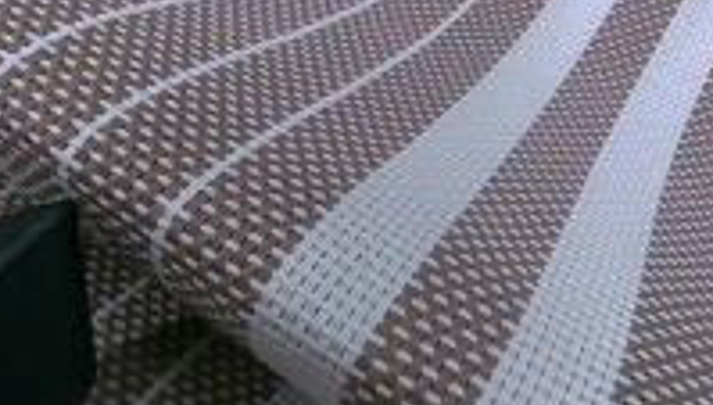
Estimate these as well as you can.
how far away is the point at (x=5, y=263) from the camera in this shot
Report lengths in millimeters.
70 mm
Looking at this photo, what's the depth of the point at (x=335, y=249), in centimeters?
8.7 cm
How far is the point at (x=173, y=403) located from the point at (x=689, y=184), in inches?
3.3 in
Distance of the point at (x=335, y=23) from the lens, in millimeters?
132 mm
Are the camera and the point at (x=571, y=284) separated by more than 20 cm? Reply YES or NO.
NO
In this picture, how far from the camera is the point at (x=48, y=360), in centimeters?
7.8 cm
